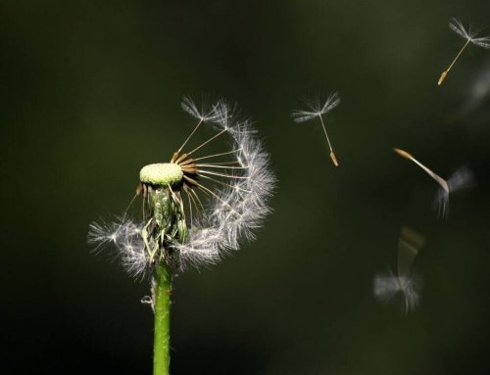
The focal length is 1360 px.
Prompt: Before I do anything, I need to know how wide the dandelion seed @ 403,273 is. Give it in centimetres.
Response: 0.9 cm

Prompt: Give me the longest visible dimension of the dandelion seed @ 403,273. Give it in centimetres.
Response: 1.7 cm

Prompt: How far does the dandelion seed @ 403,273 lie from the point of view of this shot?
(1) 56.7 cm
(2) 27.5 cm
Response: 2

